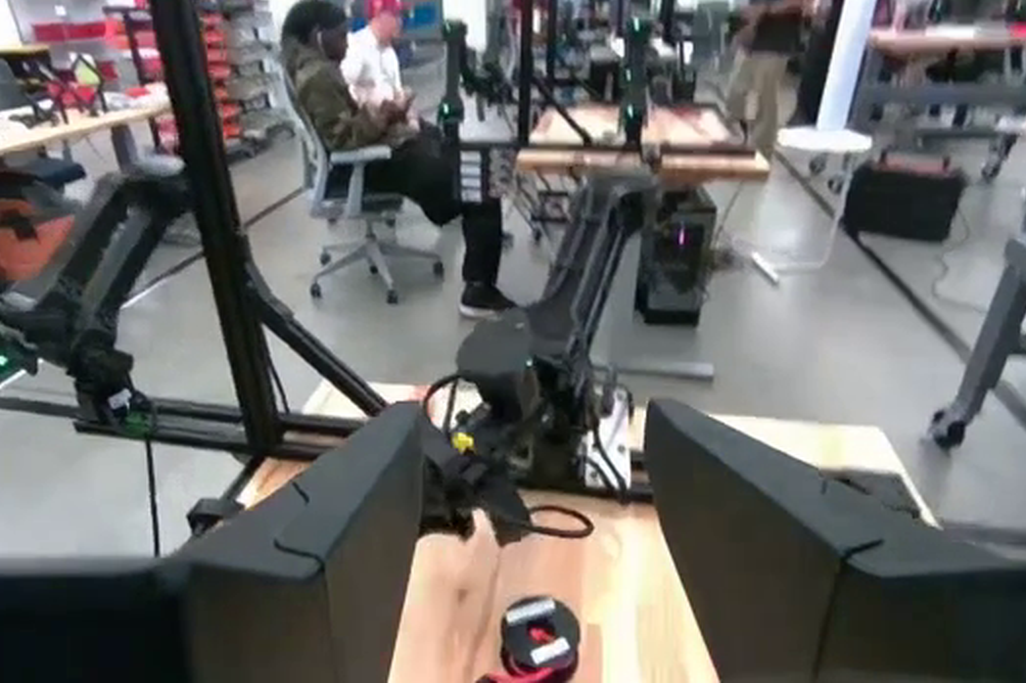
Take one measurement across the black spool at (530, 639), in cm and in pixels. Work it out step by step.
True size ≈ 6.4 cm
Edges: (502, 639), (578, 639)
Size in the image = 578 - 502 = 76 px
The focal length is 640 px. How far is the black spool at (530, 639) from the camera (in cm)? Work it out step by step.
Depth = focal length * true size / size in the image = 640 * 6.4 / 76 = 53.9 cm
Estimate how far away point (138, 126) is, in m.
3.69
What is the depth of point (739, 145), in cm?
211.4
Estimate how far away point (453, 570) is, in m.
0.64
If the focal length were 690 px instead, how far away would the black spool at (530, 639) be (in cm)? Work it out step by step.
Depth = focal length * true size / size in the image = 690 * 6.4 / 76 = 58.1 cm
